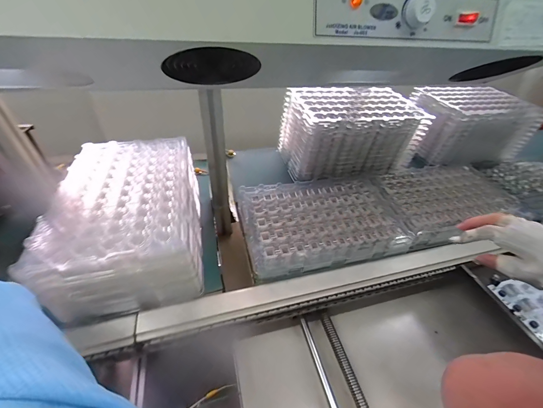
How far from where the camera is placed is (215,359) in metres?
0.966

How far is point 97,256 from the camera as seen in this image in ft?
1.076

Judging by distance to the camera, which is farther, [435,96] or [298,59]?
[435,96]

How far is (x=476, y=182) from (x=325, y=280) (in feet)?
1.763

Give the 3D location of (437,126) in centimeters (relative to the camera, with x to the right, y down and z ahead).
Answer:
(47.3, -22.0, 70.4)

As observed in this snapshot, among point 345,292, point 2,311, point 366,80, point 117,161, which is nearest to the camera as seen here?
point 2,311

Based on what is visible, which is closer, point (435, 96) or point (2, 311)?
point (2, 311)

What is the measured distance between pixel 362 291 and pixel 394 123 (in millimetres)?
401

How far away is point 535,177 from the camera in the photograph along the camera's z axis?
75.6 centimetres

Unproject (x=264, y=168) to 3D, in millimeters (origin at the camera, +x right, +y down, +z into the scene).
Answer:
(-20, -107, 738)

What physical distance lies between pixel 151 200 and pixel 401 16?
0.430m

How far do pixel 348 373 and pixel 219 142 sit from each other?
48.3 centimetres

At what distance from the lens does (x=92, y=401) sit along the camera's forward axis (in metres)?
0.214

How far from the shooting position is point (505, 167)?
0.797m

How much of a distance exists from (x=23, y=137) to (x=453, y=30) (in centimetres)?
66.1

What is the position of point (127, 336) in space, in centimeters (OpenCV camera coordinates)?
(-21.9, 20.2, 37.4)

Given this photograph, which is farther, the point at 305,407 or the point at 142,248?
the point at 305,407

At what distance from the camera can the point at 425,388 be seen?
475mm

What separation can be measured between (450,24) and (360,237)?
0.353m

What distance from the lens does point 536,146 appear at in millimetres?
815

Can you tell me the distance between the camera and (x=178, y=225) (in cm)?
38.3

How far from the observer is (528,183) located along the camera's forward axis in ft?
2.392

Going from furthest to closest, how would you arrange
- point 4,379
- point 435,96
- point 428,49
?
point 435,96 → point 428,49 → point 4,379
